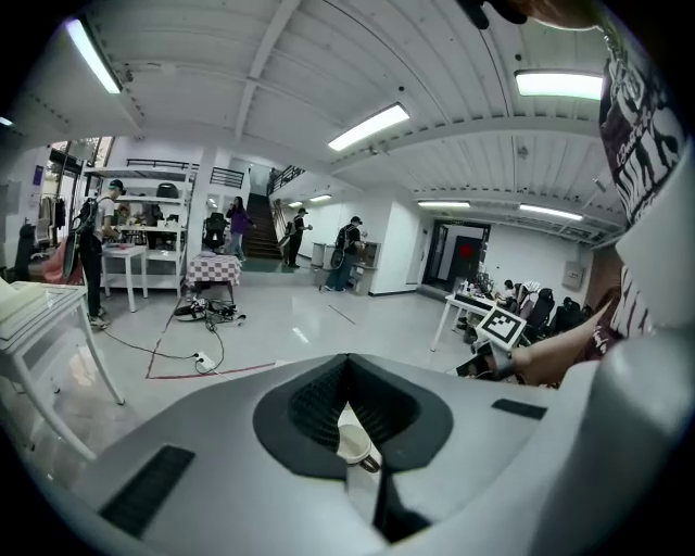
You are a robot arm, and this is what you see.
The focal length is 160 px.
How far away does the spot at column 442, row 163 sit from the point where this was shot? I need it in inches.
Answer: ~89.2 in.
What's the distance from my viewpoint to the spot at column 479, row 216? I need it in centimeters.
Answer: ~364.4 cm.
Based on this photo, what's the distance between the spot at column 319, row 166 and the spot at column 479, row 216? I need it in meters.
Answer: ~4.361 m.
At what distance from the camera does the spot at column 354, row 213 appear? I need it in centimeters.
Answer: ~439.1 cm.
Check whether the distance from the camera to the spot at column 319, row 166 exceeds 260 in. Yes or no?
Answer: No.
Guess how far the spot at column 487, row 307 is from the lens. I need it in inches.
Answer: ~59.8 in.
